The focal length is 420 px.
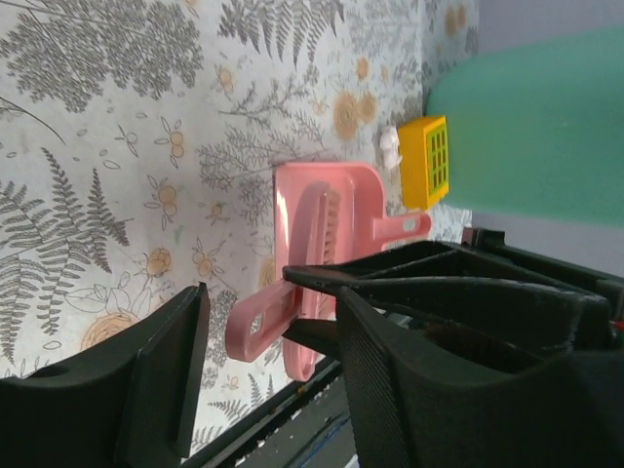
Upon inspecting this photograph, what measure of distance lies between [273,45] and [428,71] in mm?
289

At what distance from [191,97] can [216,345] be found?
0.18m

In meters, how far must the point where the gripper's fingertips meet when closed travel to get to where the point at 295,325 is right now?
0.05

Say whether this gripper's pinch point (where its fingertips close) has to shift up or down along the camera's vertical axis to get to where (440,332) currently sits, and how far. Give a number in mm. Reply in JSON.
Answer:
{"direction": "down", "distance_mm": 26}

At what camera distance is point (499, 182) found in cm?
52.5

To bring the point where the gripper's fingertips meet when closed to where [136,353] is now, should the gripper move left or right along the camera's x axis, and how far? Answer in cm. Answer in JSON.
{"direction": "left", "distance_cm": 1.9}

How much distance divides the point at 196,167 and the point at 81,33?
101mm

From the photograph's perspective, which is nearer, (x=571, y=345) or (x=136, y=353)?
(x=136, y=353)

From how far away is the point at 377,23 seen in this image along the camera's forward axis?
1.441ft

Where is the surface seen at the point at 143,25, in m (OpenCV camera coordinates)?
(-0.099, -0.123, 0.238)

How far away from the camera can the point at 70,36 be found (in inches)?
8.17

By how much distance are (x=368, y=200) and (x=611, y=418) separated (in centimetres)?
38.9

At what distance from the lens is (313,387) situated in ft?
1.41

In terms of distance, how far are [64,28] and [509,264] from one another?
0.24m

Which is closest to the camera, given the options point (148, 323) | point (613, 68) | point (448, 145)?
point (148, 323)

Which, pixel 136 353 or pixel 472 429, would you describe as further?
pixel 136 353

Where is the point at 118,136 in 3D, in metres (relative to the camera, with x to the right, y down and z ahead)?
(-0.112, -0.057, 0.234)

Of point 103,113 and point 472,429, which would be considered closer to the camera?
point 472,429

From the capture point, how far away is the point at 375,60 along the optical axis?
0.44 metres

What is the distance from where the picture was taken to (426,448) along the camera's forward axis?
0.06m

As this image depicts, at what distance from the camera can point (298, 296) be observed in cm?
20.2

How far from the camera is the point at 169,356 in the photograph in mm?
91

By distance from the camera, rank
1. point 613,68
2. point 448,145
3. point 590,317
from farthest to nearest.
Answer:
point 448,145, point 613,68, point 590,317

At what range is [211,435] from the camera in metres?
0.32

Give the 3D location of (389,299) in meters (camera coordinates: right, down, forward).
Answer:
(0.030, 0.026, 0.169)

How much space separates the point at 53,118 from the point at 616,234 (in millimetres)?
795

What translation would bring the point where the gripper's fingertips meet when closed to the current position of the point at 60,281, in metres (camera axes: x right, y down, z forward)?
(-0.122, 0.006, 0.069)
